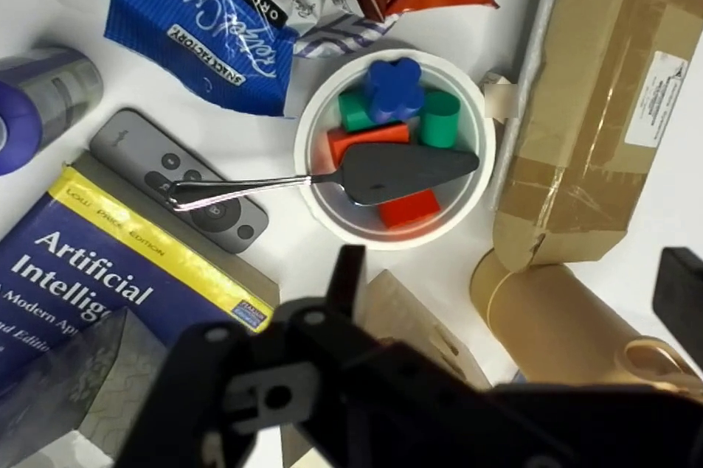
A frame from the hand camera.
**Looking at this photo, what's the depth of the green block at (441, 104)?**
Around 405mm.

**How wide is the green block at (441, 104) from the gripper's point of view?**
Approximately 28mm.

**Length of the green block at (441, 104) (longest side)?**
Roughly 42mm.

